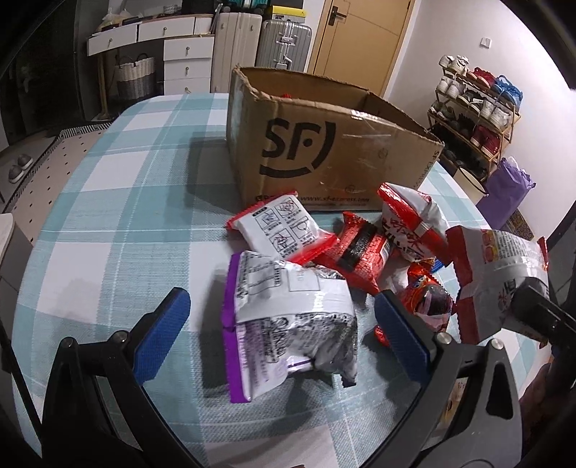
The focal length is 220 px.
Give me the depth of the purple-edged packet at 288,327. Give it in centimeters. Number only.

12.1

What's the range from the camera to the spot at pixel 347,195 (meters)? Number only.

0.259

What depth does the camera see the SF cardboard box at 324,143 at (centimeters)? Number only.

19.3

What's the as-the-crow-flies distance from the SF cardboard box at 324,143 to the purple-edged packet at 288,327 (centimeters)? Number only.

15.9

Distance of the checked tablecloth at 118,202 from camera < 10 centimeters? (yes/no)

No.

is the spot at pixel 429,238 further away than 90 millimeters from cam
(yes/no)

Yes.

